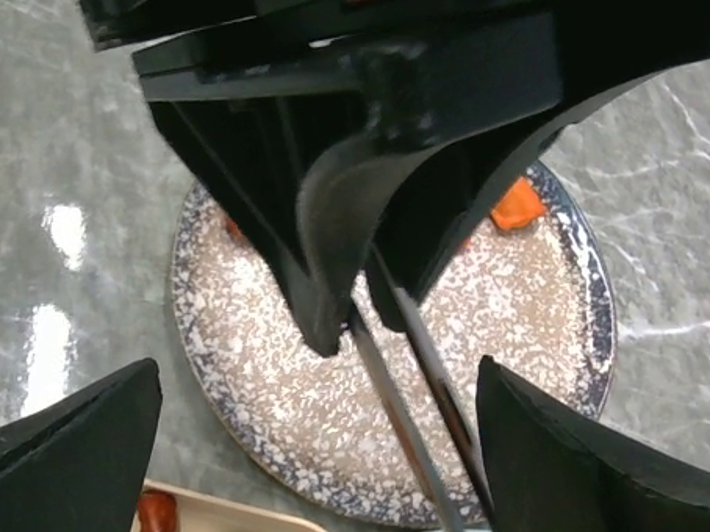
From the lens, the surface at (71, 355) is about 32 centimeters away.
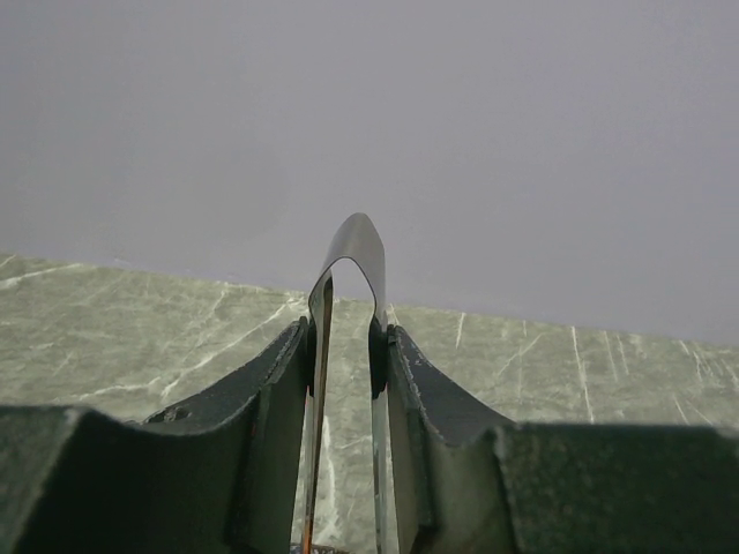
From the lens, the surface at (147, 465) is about 4 centimeters away.
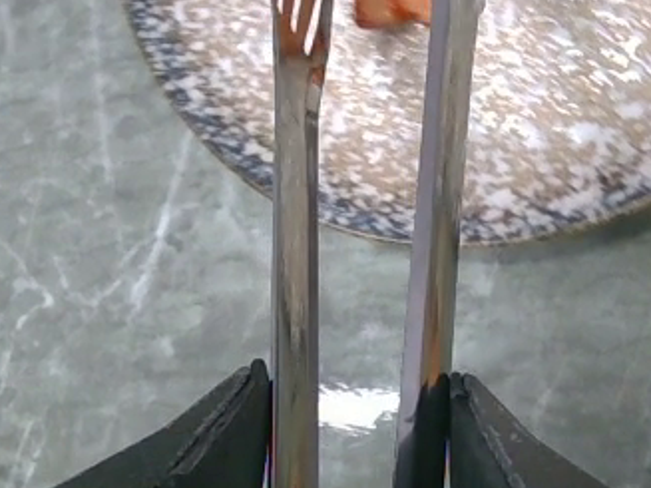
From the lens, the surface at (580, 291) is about 24 centimeters away.
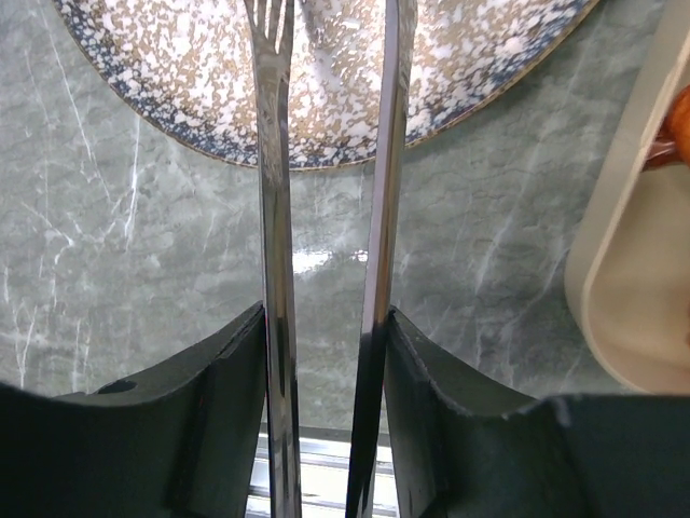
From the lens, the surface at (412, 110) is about 18 centimeters away.
